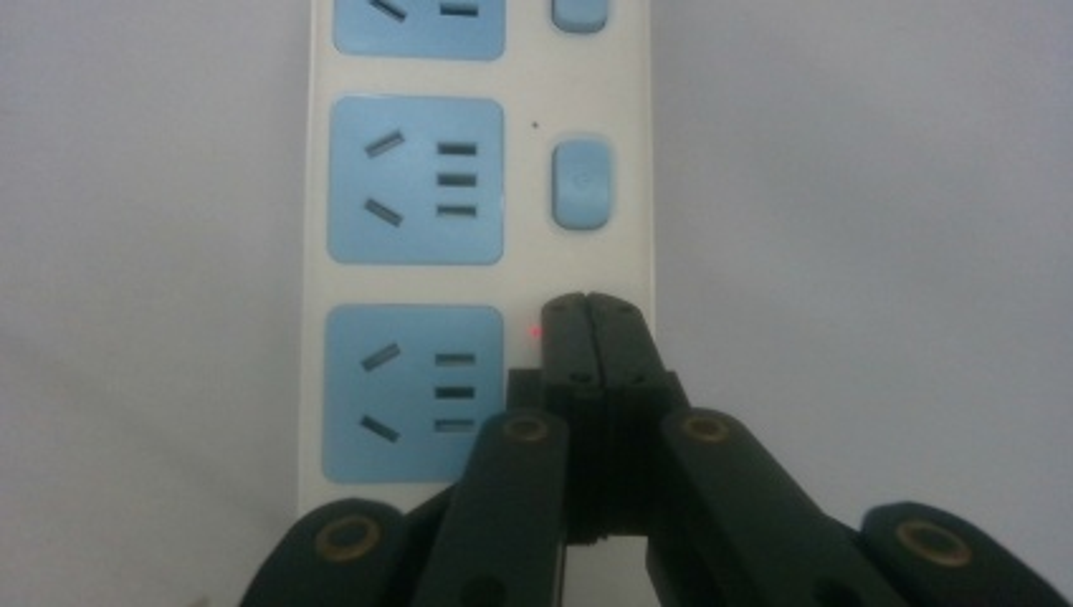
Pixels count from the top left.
> is the blue switch at <583, 196> thinner than 30 mm across
(Y/N)
Y
> Sanity check: how long is the blue switch at <583, 196> really (mm)? Tell me briefly.
18 mm or so.
> What's the spatial distance between the blue switch at <583, 196> and the white power strip at <479, 180> (mm)? Tell me briefly.
Close to 21 mm.
